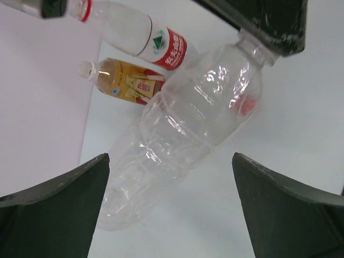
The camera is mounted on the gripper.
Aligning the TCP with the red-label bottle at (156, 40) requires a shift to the left.
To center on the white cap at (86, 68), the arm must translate left.
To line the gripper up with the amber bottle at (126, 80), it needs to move eight centimetres left.
